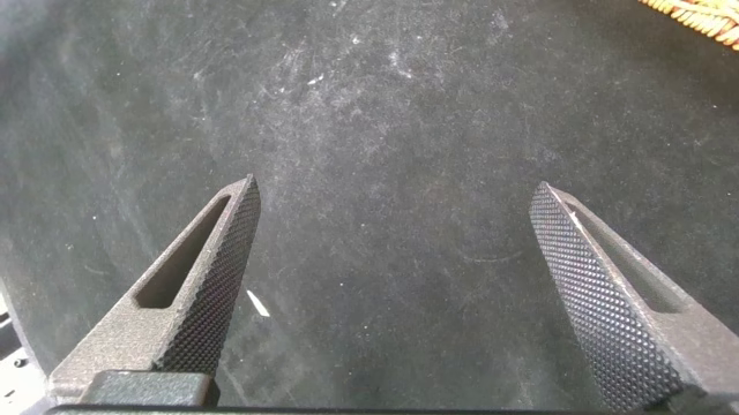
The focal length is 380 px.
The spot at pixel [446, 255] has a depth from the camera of 19.8 cm.
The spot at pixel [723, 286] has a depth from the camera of 15.7 cm.
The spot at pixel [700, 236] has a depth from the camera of 16.1 cm.
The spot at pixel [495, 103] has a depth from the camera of 20.1 cm.
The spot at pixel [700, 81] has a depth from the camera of 16.9 cm.
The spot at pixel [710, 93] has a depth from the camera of 16.7 cm.
